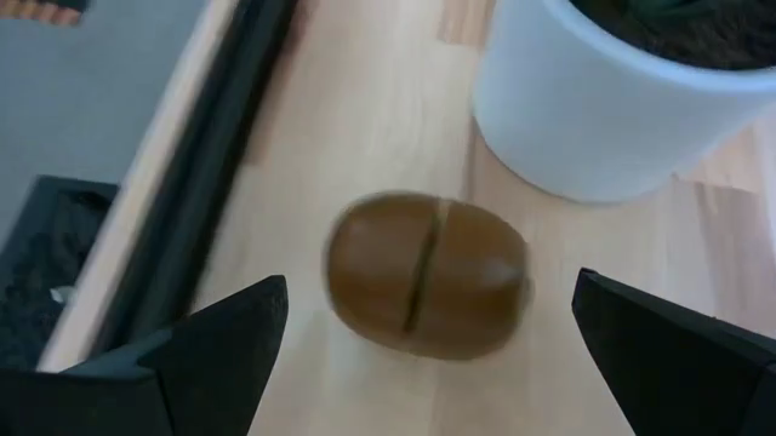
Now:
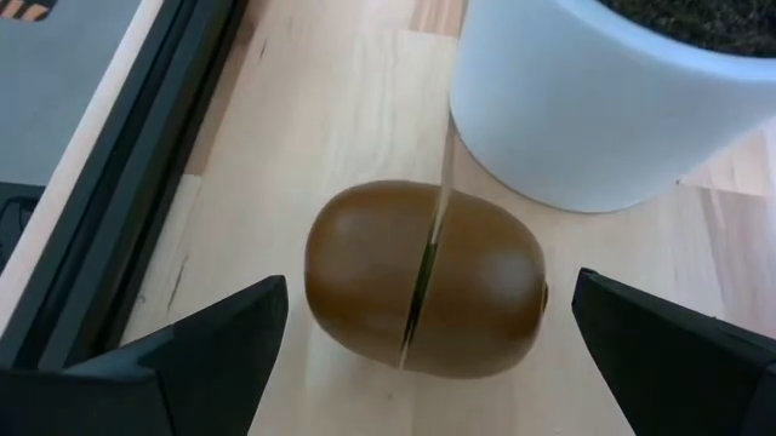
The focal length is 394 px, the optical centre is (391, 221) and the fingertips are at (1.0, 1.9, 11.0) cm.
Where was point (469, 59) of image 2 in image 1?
[492, 69]
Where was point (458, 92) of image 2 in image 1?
[481, 99]
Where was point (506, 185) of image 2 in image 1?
[520, 178]
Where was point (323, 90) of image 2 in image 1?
[361, 93]
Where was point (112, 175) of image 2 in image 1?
[184, 172]
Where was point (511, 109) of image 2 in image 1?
[527, 112]
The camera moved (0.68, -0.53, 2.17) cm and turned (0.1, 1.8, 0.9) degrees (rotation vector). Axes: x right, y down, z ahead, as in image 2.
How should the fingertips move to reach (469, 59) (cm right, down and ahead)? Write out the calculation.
In image 1: (492, 69)
Lens distortion: small, but the parallax is too slight for a reliable depth
Estimated depth ≈ 13.2 cm
Right of the camera = (x − centre x) × depth / focal length = (469 − 391) × 13.2 / 394 = 2.6 cm
Down from the camera = (y − centre y) × depth / focal length = (59 − 221) × 13.2 / 394 = -5.4 cm
From the fingertips = (right, down, depth) − fingertips = (2.6, -5.4, 13.2) − (1.0, 1.9, 11.0) = (1.6, -7.3, 2.2) cm
Between the fingers? no
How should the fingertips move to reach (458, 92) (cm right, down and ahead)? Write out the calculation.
In image 1: (481, 99)
Lens distortion: small
Corrected for the turn = (481, 99) rotated by (-0.1, -1.8, -0.9) degrees = (466, 99)
Parallax in x = 466 − 458 = 8 px, too small to triangulate
Estimated depth ≈ 14.7 cm
Right of the camera = (x − centre x) × depth / focal length = (458 − 391) × 14.7 / 394 = 2.5 cm
Down from the camera = (y − centre y) × depth / focal length = (92 − 221) × 14.7 / 394 = -4.8 cm
From the fingertips = (right, down, depth) − fingertips = (2.5, -4.8, 14.7) − (1.0, 1.9, 11.0) = (1.5, -6.7, 3.7) cm
Between the fingers? no
